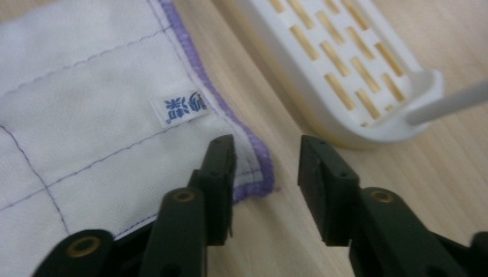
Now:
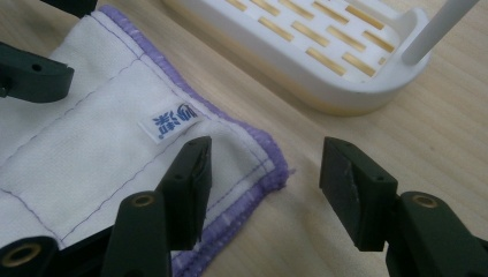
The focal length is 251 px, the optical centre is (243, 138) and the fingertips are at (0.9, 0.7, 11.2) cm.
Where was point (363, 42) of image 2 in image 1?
[379, 83]
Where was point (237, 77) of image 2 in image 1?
[252, 76]
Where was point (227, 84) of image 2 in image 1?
[241, 80]
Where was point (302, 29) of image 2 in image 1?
[329, 51]
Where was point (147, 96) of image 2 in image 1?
[163, 73]
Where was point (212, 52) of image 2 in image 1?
[235, 41]
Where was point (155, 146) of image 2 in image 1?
[159, 125]
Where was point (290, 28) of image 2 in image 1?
[318, 46]
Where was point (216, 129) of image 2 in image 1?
[221, 127]
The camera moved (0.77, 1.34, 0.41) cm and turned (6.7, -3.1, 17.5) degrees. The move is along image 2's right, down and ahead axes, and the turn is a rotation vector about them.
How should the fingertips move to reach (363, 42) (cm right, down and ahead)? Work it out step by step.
In image 1: (379, 83)
Lens distortion: small
With the camera's turn undone = (379, 83) rotated by (-6.7, 3.1, -17.5) degrees = (374, 71)
Disparity in y = 71 - 42 = 29 px
Pixels from centre = 71 - 138 = -67 px
Depth = (focal length · move down - pixels from centre · move ahead) / disparity = (251 · 1.34 - (-67) · 0.41) / 29 = (336.34 - (-27.47)) / 29 = 363.81 / 29 = 12.5 cm
Right of the camera = (x - centre x) · depth / focal length = (363 - 243) · 12.5 / 251 = 6.0 cm
Down from the camera = (y - centre y) · depth / focal length = (42 - 138) · 12.5 / 251 = -4.8 cm
Offset = (right, down, depth) - fingertips = (6.0, -4.8, 12.5) - (0.9, 0.7, 11.2) = (5.1, -5.5, 1.3) cm
Would the fingertips close on that exact spot? no
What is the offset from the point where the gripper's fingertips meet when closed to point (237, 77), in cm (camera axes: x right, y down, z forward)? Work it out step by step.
In image 1: (252, 76)
Lens distortion: small
With the camera's turn undone = (252, 76) rotated by (-6.7, 3.1, -17.5) degrees = (251, 104)
Disparity in y = 104 - 77 = 27 px
Pixels from centre = 104 - 138 = -34 px
Depth = (focal length · move down - pixels from centre · move ahead) / disparity = (251 · 1.34 - (-34) · 0.41) / 27 = (336.34 - (-13.94)) / 27 = 350.28 / 27 = 13.0 cm
Right of the camera = (x - centre x) · depth / focal length = (237 - 243) · 13.0 / 251 = -0.3 cm
Down from the camera = (y - centre y) · depth / focal length = (77 - 138) · 13.0 / 251 = -3.2 cm
Offset = (right, down, depth) - fingertips = (-0.3, -3.2, 13.0) - (0.9, 0.7, 11.2) = (-1.2, -3.9, 1.8) cm
Would the fingertips close on that exact spot? no
